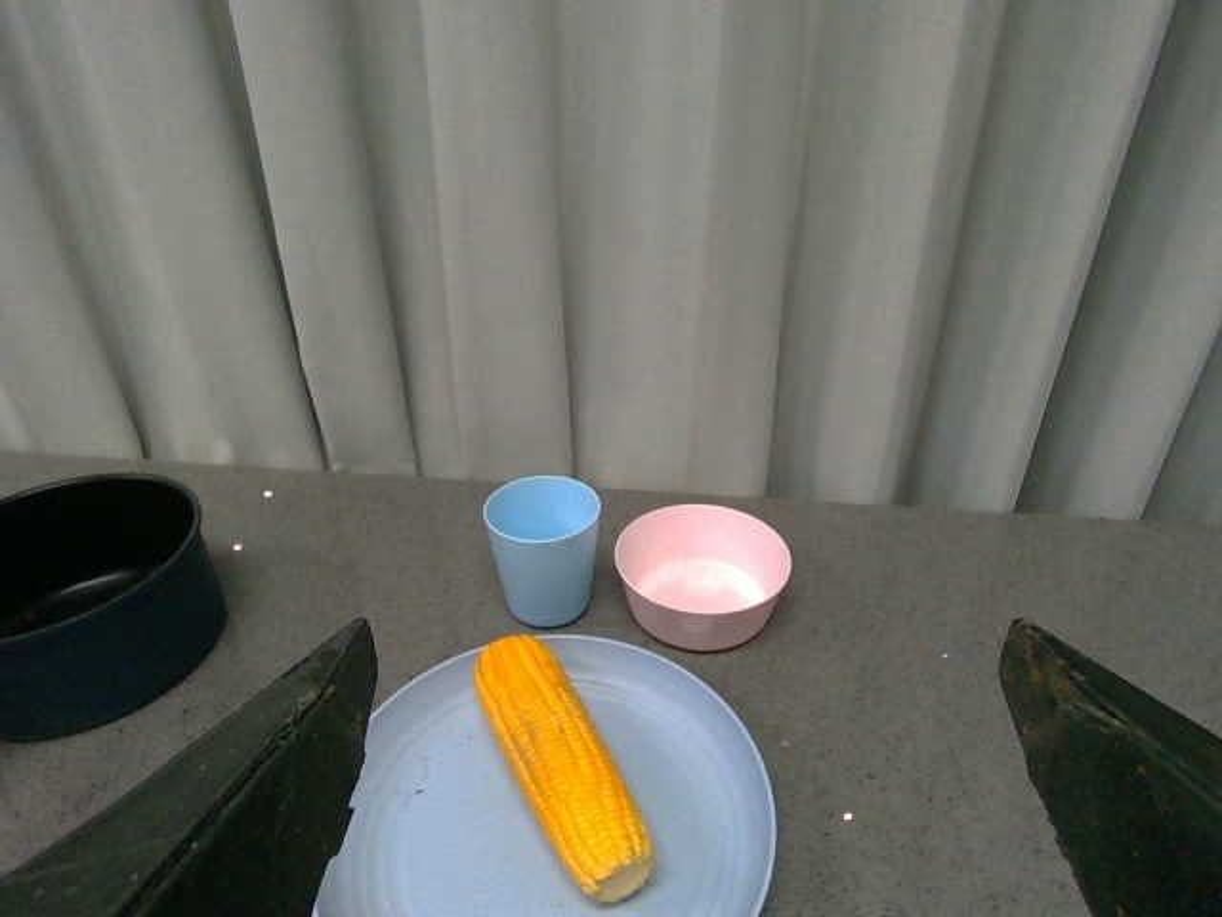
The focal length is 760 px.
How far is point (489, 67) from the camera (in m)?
0.50
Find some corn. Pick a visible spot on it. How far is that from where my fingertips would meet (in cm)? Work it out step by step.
Where the fingertips would meet: at (671, 638), depth ≈ 10.0 cm
Corn: at (562, 763), depth ≈ 36.8 cm
Forward = object depth − fingertip depth = 36.8 − 10.0 = 26.8 cm
Right of the fingertips ≈ -3.2 cm
Down from the fingertips ≈ 12.1 cm
Straight-line distance = √(forward² + right² + down²) = √(26.8² + (-3.2)² + 12.1²) = 29.6 cm
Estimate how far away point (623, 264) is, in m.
0.59
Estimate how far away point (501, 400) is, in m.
0.64
